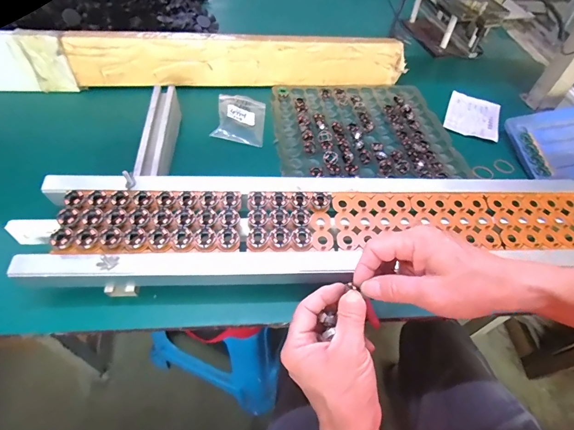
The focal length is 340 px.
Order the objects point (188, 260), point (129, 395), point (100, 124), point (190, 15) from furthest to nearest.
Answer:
point (129, 395)
point (190, 15)
point (100, 124)
point (188, 260)

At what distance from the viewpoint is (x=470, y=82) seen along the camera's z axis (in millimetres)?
756

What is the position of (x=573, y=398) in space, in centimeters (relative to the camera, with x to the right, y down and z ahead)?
(87.4, 55.8, 102.6)

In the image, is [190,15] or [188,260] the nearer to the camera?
[188,260]

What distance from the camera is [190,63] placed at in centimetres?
64.6

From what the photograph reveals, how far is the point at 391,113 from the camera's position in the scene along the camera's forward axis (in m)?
0.655

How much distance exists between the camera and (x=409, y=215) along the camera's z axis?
0.429m

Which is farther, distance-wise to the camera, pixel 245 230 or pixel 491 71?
pixel 491 71

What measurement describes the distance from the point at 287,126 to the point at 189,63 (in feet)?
0.742

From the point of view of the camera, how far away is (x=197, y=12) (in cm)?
80.3

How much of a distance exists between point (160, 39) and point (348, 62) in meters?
0.355

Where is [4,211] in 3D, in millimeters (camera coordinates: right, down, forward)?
(-406, -5, 495)

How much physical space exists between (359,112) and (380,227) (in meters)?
0.315

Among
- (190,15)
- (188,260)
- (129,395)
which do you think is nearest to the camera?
(188,260)

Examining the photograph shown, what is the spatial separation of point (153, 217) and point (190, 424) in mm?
851

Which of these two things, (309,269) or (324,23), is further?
(324,23)

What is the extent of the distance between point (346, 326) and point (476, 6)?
29.70 inches

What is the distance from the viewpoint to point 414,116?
2.109 ft

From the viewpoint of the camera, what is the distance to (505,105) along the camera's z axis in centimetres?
70.9

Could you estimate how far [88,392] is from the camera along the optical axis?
0.994 meters

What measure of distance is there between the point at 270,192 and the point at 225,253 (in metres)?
0.093

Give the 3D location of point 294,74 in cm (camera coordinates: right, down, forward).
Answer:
(1.5, -27.7, 67.1)

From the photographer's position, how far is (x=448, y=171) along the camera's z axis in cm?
56.9
